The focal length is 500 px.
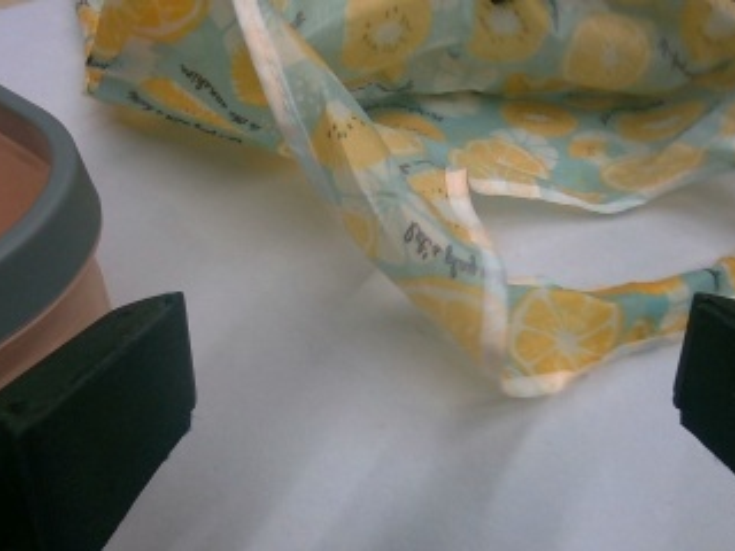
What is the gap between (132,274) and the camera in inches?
8.08

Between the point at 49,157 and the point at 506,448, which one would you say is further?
the point at 506,448

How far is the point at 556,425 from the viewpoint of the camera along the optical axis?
0.574ft

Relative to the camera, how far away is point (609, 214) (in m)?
0.257

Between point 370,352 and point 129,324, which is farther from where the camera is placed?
point 370,352

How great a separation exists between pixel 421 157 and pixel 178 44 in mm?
121

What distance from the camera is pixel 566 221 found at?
25.1cm

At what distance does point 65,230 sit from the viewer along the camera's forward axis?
9.6 cm

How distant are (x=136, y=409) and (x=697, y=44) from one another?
1.089 feet

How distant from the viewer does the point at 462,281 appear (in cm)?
16.1

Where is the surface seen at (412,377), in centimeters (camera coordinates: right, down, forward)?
(1.7, 3.8, 18.4)

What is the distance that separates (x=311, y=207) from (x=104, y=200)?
9.4cm

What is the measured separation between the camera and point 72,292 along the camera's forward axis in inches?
4.27

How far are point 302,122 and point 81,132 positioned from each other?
0.172 meters

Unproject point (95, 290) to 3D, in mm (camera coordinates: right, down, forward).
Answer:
(-59, 3, 111)

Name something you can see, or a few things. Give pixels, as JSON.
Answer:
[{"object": "loose strap", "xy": [499, 311]}]

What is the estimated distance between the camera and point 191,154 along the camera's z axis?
260 mm

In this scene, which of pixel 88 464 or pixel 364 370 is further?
pixel 364 370
